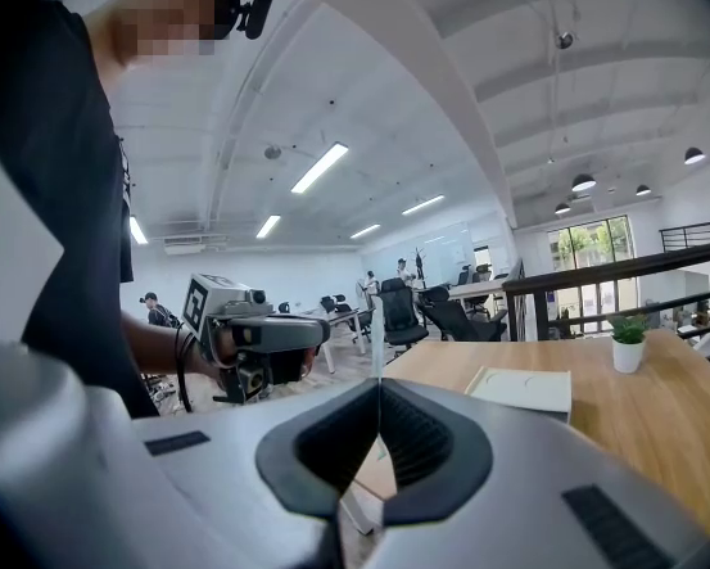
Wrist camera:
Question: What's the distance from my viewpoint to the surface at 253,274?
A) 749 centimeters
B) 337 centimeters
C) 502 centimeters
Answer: C) 502 centimeters

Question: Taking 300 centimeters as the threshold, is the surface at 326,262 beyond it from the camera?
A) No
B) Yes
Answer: B) Yes

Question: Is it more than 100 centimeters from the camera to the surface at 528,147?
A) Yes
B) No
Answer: A) Yes

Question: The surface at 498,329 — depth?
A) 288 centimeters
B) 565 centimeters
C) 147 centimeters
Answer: C) 147 centimeters

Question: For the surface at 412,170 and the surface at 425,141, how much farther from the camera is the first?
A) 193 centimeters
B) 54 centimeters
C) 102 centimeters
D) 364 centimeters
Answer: C) 102 centimeters

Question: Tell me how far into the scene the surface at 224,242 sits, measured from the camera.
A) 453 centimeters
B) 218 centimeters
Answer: A) 453 centimeters

